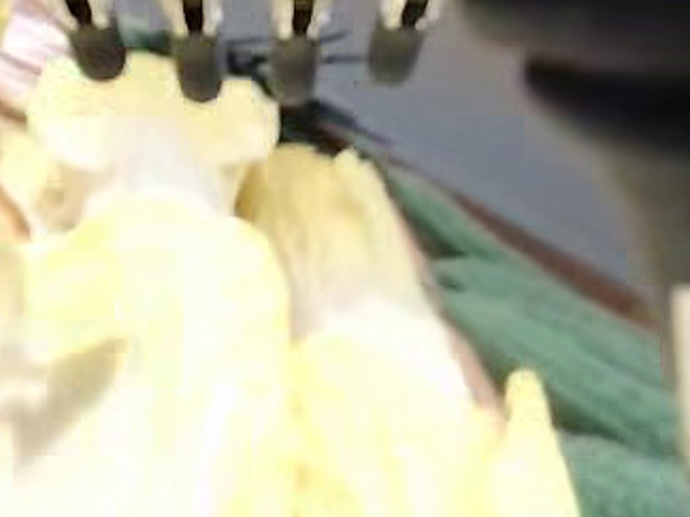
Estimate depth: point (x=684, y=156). About 2.6in
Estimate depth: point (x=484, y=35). About 2.8in
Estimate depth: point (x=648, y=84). About 2.6in
